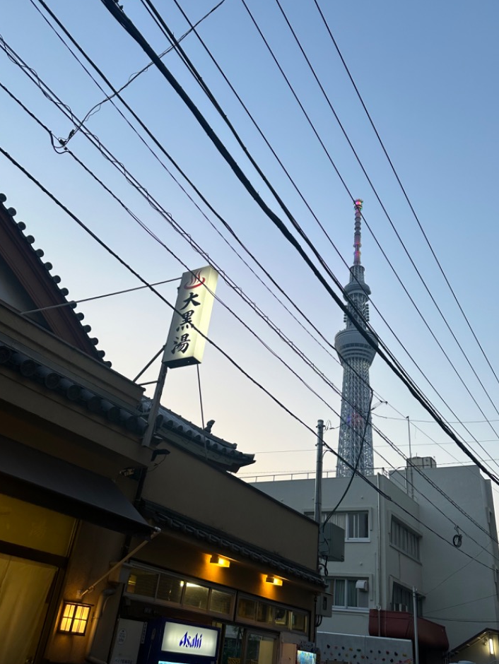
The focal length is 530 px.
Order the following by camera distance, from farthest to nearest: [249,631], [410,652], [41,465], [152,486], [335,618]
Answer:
1. [335,618]
2. [410,652]
3. [249,631]
4. [152,486]
5. [41,465]

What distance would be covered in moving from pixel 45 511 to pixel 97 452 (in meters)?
1.12

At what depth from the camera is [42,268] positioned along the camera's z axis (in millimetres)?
10880

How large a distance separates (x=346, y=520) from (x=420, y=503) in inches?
336

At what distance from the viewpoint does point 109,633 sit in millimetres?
7970

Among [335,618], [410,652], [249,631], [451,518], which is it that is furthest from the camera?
[451,518]

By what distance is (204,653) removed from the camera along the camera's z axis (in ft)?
28.2

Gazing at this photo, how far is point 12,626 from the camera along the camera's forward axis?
7158 millimetres

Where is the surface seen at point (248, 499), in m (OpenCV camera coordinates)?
(-0.02, 3.67, 11.68)

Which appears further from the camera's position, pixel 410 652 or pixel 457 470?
pixel 457 470

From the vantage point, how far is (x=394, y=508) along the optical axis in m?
27.4

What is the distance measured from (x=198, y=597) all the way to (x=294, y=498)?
20.1 metres

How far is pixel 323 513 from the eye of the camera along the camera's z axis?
28.0m

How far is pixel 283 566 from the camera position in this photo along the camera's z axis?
11440 mm

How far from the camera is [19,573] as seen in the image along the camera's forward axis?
24.3ft

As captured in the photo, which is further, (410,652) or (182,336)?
(410,652)

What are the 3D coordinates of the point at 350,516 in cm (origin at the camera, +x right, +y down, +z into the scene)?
(506, 930, 2674)

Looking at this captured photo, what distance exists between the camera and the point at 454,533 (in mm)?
31186

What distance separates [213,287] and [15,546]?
5.33 meters

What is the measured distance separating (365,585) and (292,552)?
1404cm

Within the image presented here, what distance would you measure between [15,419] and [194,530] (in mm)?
3704

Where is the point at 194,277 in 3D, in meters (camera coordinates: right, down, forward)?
(-1.06, -1.04, 10.17)

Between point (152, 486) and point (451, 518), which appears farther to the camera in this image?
point (451, 518)
